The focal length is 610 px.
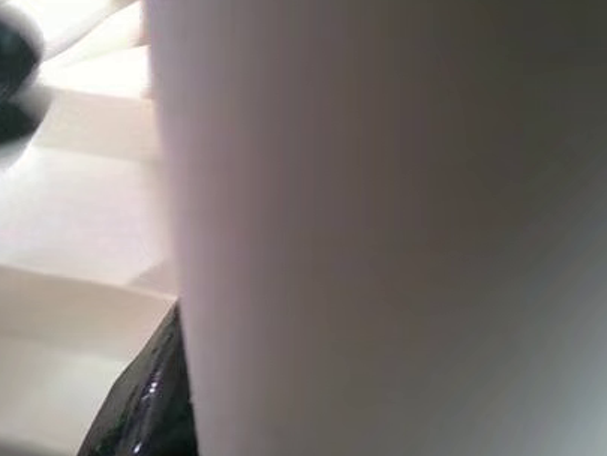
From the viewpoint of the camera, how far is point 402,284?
50mm

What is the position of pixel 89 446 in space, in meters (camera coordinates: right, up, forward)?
(-0.022, -0.022, 0.065)

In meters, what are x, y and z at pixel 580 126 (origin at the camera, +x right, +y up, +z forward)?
(0.020, 0.007, 0.043)

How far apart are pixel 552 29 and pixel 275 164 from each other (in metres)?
0.024

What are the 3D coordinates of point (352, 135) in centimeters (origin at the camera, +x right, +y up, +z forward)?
(0.4, 0.7, 4.7)

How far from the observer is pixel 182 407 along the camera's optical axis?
0.064 m

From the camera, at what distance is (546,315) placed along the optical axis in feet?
0.160

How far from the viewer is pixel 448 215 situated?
47mm

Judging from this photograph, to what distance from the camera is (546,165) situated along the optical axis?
4.4 centimetres

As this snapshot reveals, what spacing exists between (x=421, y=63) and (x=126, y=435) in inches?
1.79

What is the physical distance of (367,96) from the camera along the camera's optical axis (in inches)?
1.81

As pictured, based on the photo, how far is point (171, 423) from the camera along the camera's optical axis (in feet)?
0.205

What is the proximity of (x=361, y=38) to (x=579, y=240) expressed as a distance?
23 mm

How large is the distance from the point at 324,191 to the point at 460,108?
13 millimetres

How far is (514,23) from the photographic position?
4.1 cm

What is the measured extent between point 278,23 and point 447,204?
19 mm

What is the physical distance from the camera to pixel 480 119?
0.044 m
